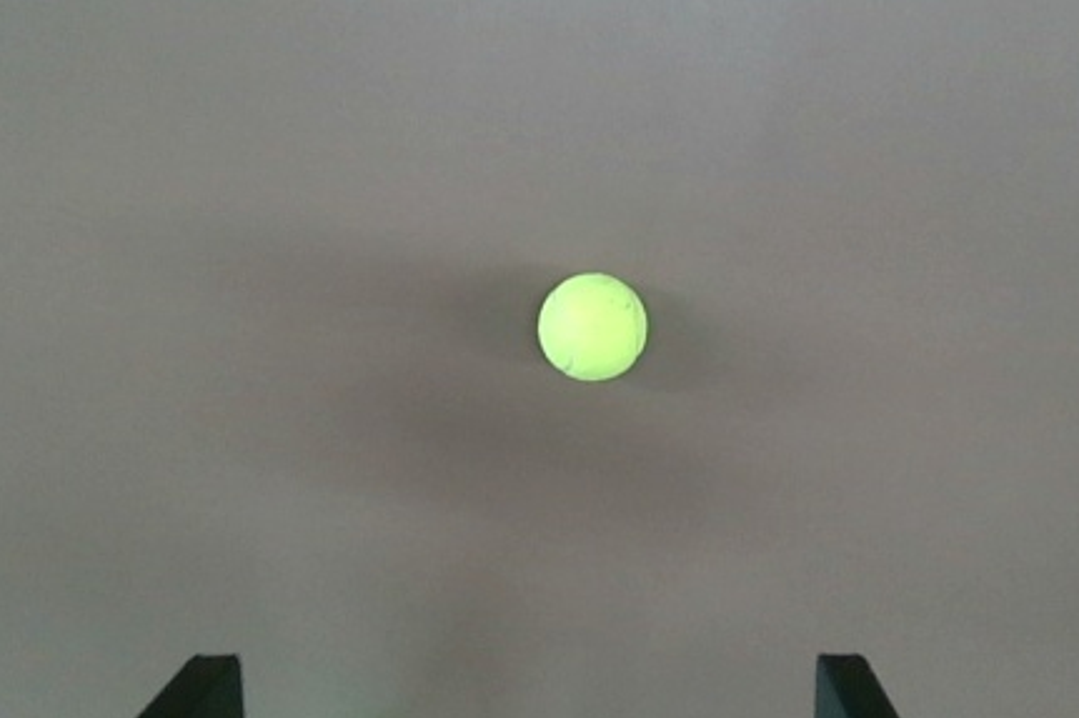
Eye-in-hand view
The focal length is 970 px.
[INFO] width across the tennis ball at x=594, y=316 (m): 0.06
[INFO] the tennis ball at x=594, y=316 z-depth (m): 0.58
